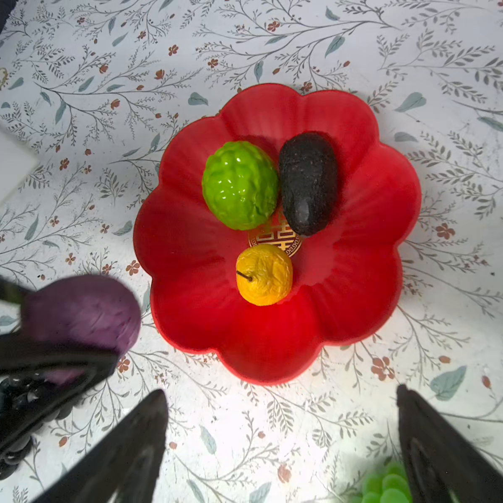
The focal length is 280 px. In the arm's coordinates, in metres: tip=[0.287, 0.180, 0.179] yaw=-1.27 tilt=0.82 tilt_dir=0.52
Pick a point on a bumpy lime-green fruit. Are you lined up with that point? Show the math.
Bumpy lime-green fruit: pixel (241, 180)
Where the gripper would land if it went straight down: (325, 368)
Offset right in the picture ≈ -0.056 m
Offset up in the picture ≈ 0.142 m
Picture right, in the arm's axes = (cos(yaw), sin(yaw)) = (cos(-1.27), sin(-1.27)) = (0.296, -0.955)
Picture up, in the arm's axes = (-sin(yaw), cos(yaw)) = (0.955, 0.296)
Move = offset right * picture right + offset up * picture up = -0.056 * (0.296, -0.955) + 0.142 * (0.955, 0.296) = (0.119, 0.096) m
Goal = tip + move = (0.287, 0.180) + (0.119, 0.096) = (0.406, 0.276) m
Length of the move = sqrt(0.119^2 + 0.096^2) = 0.153 m
Lined up (within 0.02 m)? 0.153 >= 0.02, so no
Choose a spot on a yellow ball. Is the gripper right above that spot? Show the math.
Yellow ball: pixel (263, 264)
Where the gripper would land if it went straight down: (325, 368)
Offset right in the picture ≈ -0.041 m
Offset up in the picture ≈ 0.078 m
Picture right, in the arm's axes = (cos(yaw), sin(yaw)) = (cos(-1.27), sin(-1.27)) = (0.296, -0.955)
Picture up, in the arm's axes = (-sin(yaw), cos(yaw)) = (0.955, 0.296)
Move = offset right * picture right + offset up * picture up = -0.041 * (0.296, -0.955) + 0.078 * (0.955, 0.296) = (0.062, 0.062) m
Goal = tip + move = (0.287, 0.180) + (0.062, 0.062) = (0.349, 0.242) m
Length of the move = sqrt(0.062^2 + 0.062^2) = 0.088 m
Lined up (within 0.02 m)? 0.088 >= 0.02, so no
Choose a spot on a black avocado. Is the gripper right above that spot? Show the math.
Black avocado: pixel (308, 164)
Where the gripper would land if it went straight down: (325, 368)
Offset right in the picture ≈ 0.000 m
Offset up in the picture ≈ 0.155 m
Picture right, in the arm's axes = (cos(yaw), sin(yaw)) = (cos(-1.27), sin(-1.27)) = (0.296, -0.955)
Picture up, in the arm's axes = (-sin(yaw), cos(yaw)) = (0.955, 0.296)
Move = offset right * picture right + offset up * picture up = 0.000 * (0.296, -0.955) + 0.155 * (0.955, 0.296) = (0.148, 0.046) m
Goal = tip + move = (0.287, 0.180) + (0.148, 0.046) = (0.435, 0.226) m
Length of the move = sqrt(0.148^2 + 0.046^2) = 0.155 m
Lined up (within 0.02 m)? 0.155 >= 0.02, so no
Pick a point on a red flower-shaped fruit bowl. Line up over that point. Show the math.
Red flower-shaped fruit bowl: pixel (339, 302)
Where the gripper would land if it went straight down: (325, 368)
Offset right in the picture ≈ 0.017 m
Offset up in the picture ≈ 0.050 m
Picture right, in the arm's axes = (cos(yaw), sin(yaw)) = (cos(-1.27), sin(-1.27)) = (0.296, -0.955)
Picture up, in the arm's axes = (-sin(yaw), cos(yaw)) = (0.955, 0.296)
Move = offset right * picture right + offset up * picture up = 0.017 * (0.296, -0.955) + 0.050 * (0.955, 0.296) = (0.053, -0.001) m
Goal = tip + move = (0.287, 0.180) + (0.053, -0.001) = (0.340, 0.179) m
Length of the move = sqrt(0.053^2 + (-0.001)^2) = 0.053 m
Lined up before moving (within 0.02 m)? 0.053 >= 0.02, so no
